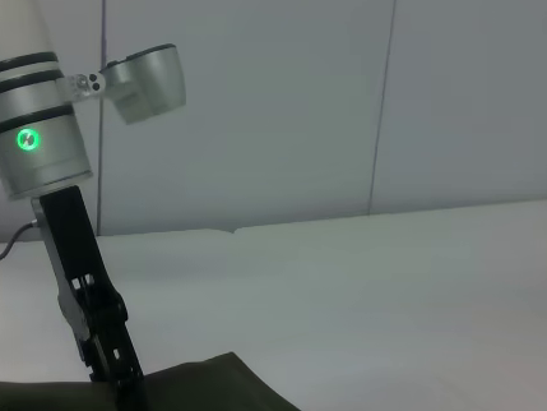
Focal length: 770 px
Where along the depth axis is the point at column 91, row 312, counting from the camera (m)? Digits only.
0.483
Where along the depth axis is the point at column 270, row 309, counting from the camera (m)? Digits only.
0.730
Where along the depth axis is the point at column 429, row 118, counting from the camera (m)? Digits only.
1.093
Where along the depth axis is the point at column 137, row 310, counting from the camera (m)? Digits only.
0.706
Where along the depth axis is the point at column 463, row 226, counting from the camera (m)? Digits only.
1.056
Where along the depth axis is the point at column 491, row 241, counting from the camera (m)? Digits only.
1.000
